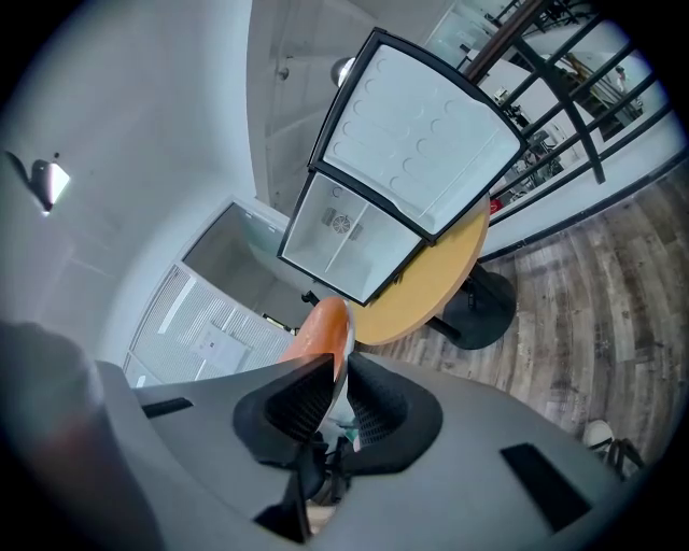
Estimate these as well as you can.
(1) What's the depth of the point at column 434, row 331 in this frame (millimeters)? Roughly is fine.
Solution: 1156 millimetres
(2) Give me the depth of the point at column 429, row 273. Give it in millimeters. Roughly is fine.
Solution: 469 millimetres
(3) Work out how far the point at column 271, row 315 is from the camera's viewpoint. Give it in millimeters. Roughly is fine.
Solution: 3611 millimetres
